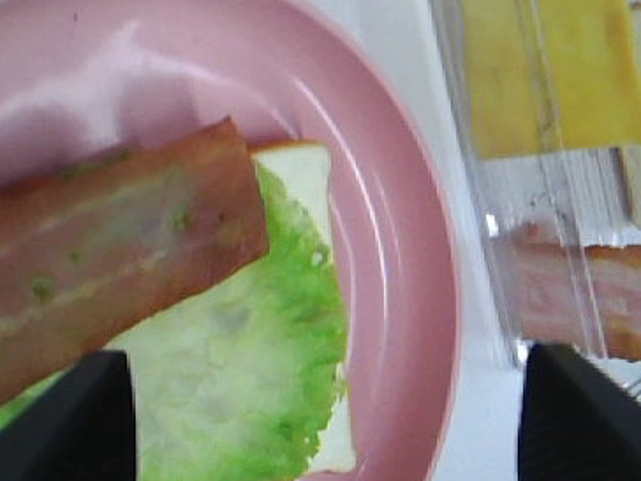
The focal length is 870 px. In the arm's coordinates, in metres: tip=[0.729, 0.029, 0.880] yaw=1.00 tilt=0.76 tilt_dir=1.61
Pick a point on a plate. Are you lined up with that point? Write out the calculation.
Plate: pixel (74, 60)
Where the gripper would land if it went straight down: (25, 326)
Offset right in the image ≈ 0.023 m
Offset up in the image ≈ 0.070 m
Image right, in the arm's axes = (cos(yaw), sin(yaw)) = (cos(1.00), sin(1.00)) = (0.540, 0.841)
Image up, in the arm's axes = (-sin(yaw), cos(yaw)) = (-0.841, 0.540)
Move = offset right * image right + offset up * image up = 0.023 * (0.540, 0.841) + 0.070 * (-0.841, 0.540) = (-0.046, 0.057) m
Goal = tip + move = (0.729, 0.029) + (-0.046, 0.057) = (0.683, 0.086) m
Distance to move = sqrt((-0.046)^2 + 0.057^2) = 0.073 m
Lined up (within 0.02 m)? 0.073 >= 0.02, so no
